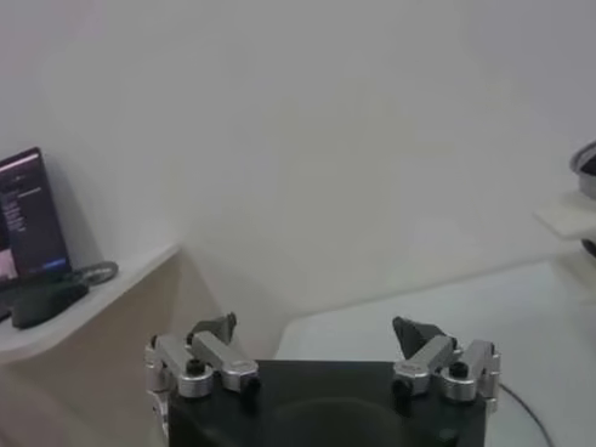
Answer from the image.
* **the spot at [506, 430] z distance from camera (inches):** 14.4
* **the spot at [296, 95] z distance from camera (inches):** 26.1
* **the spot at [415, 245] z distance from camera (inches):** 26.8
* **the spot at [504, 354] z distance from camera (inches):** 18.4
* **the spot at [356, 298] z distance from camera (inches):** 28.2
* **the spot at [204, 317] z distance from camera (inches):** 30.9
